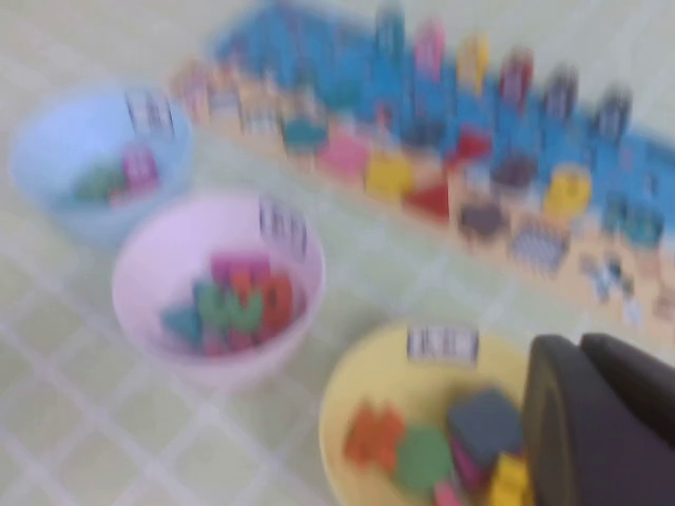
* **camera-to-bowl at (x=348, y=389) distance:** 34.2 cm
* **3D distance between the bowl at (x=348, y=389) and point (x=404, y=363):** 3.9 cm
* **point (x=309, y=245) depth value:** 40.2 cm
* **Euclidean distance point (x=394, y=231) to point (x=429, y=471):** 18.4 cm
* **point (x=660, y=448) camera depth:** 7.6 cm
* **point (x=404, y=363) depth estimate:** 36.0 cm
* **point (x=232, y=272) depth value:** 42.2 cm
